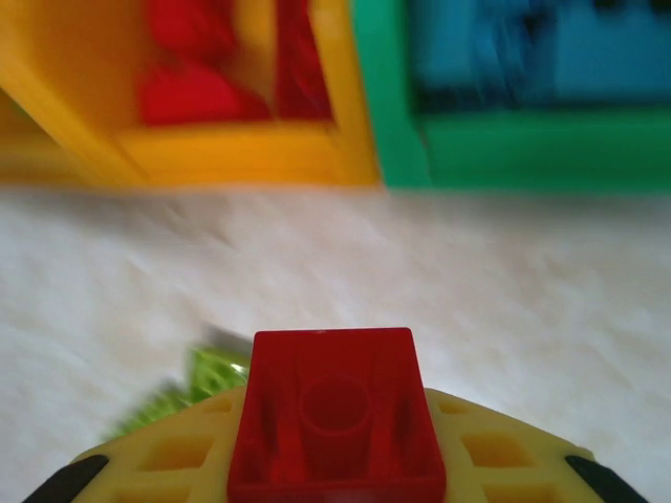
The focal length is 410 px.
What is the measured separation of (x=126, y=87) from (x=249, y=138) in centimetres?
6.6

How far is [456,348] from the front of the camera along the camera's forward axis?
7.06 inches

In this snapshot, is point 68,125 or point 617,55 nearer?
point 617,55

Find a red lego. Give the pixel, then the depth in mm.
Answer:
(336, 414), 70 mm

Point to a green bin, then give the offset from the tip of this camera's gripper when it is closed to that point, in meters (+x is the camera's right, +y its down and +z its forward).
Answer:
(524, 147), offset (0.056, -0.068, 0.029)

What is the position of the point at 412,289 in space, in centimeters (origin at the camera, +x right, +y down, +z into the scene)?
(3.4, 1.5, 18.2)

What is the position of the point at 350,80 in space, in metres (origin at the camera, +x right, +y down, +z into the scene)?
(0.004, -0.048, 0.113)

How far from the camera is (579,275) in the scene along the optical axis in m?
0.160

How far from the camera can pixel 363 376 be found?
2.90 inches

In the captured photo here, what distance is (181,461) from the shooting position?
0.063 metres

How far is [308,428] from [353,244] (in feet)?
0.421

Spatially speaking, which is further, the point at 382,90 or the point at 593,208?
the point at 593,208

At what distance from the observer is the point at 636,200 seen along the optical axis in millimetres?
151

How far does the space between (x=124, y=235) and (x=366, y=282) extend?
0.142m

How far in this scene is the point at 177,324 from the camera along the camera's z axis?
22.7 centimetres

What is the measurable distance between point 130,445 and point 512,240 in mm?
150

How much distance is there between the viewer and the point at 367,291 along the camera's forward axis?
0.621 ft

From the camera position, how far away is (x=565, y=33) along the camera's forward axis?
10.8 cm
